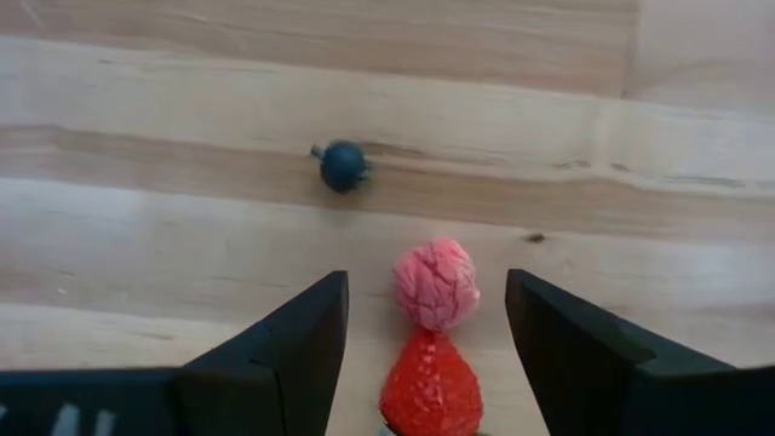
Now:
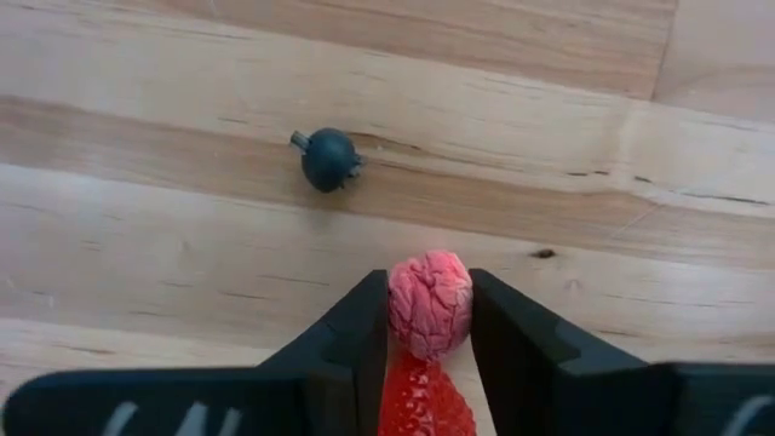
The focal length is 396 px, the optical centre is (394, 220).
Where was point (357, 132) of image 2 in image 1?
[367, 142]
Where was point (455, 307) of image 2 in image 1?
[456, 282]
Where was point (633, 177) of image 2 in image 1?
[613, 166]
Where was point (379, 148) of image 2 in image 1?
[385, 154]
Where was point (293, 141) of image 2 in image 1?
[313, 152]
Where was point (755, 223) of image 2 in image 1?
[730, 201]
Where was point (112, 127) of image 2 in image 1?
[167, 151]
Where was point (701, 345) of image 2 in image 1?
[690, 316]
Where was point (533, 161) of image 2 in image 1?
[520, 157]
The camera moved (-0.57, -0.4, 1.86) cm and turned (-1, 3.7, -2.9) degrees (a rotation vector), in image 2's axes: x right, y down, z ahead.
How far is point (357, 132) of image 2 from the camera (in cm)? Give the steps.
In image 1: (367, 142)
Lens distortion: small
Without the rotation = (367, 142) rotated by (1, -3.7, 2.9) degrees = (345, 132)
Shift in x = 345 - 357 = -12 px
Pixels from centre = 345 - 394 = -49 px
Depth = (focal length · move right - pixels from centre · move ahead) / shift = (396 · (-0.57) - (-49) · 1.86) / (-12) = (-225.72 - (-91.14)) / (-12) = -134.58 / (-12) = 11.2 cm
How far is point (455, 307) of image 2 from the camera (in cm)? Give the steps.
In image 1: (456, 282)
Lens distortion: small
Without the rotation = (456, 282) rotated by (1, -3.7, 2.9) degrees = (427, 277)
Shift in y = 277 - 307 = -30 px
Pixels from centre = 277 - 220 = 57 px
Depth = (focal length · move down - pixels from centre · move ahead) / shift = (396 · (-0.4) - 57 · 1.86) / (-30) = (-158.4 - 106.02) / (-30) = -264.42 / (-30) = 8.8 cm
